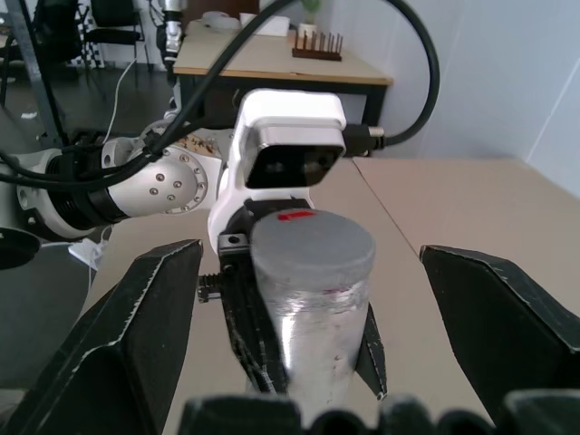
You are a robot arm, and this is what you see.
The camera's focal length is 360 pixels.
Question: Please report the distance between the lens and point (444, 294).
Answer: 92 mm

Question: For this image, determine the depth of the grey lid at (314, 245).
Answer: 122 mm

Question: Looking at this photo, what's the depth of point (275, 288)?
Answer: 112 mm

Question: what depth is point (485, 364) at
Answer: 76 mm

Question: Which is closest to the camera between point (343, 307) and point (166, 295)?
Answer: point (166, 295)

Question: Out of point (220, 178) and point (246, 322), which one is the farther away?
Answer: point (220, 178)

